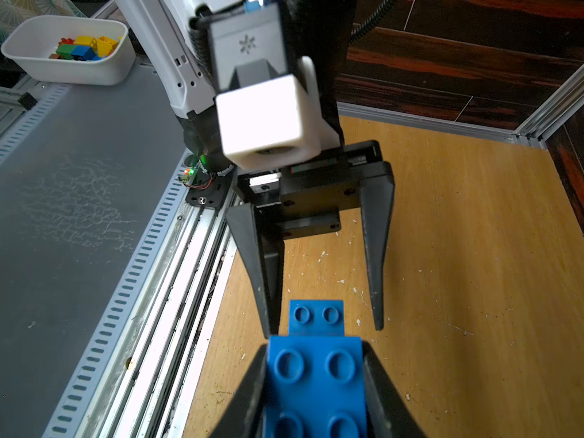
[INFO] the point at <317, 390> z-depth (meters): 0.072
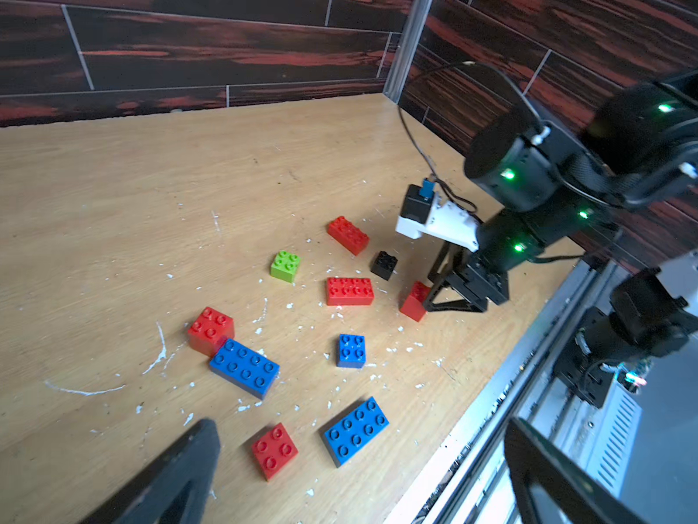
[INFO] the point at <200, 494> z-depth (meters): 0.086
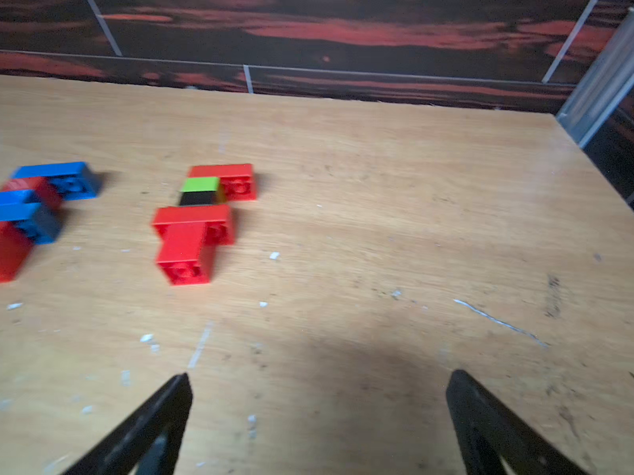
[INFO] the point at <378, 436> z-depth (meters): 0.161
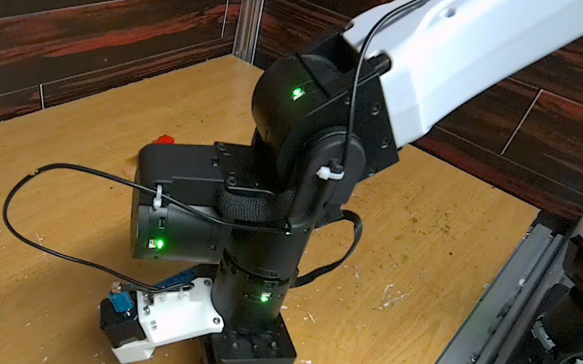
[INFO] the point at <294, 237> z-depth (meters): 0.280
